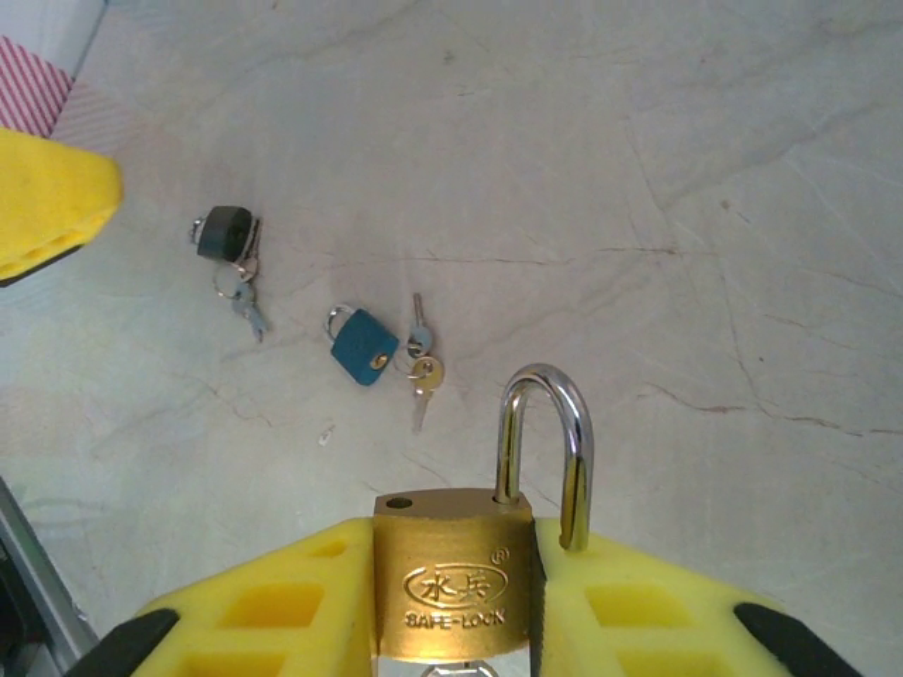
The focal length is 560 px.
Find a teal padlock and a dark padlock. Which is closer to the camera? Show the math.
Teal padlock: pixel (363, 349), depth ≈ 23.2 cm
Dark padlock: pixel (225, 234), depth ≈ 30.7 cm
Depths: 23.2 < 30.7
Closer to the camera: teal padlock
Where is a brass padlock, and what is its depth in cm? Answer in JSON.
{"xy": [455, 584], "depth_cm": 8.2}
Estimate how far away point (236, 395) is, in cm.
28.8
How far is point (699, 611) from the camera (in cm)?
6.3
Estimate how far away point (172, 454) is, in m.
0.305
